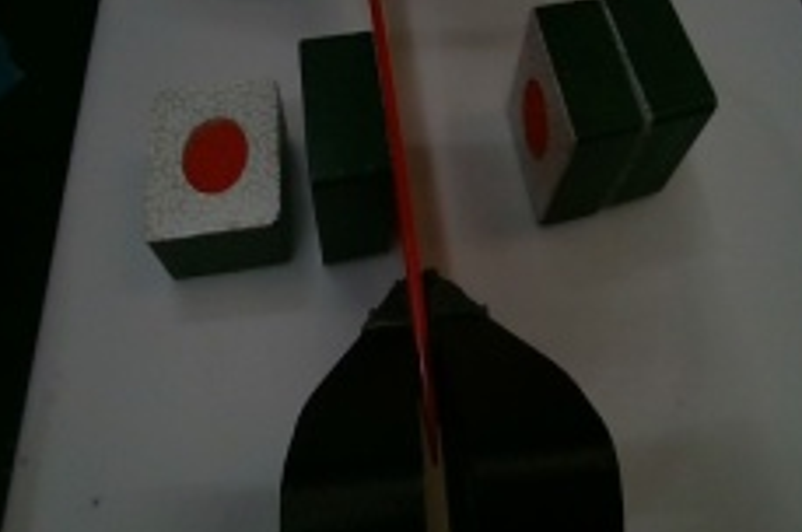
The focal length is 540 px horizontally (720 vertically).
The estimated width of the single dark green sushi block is 1.8 cm.
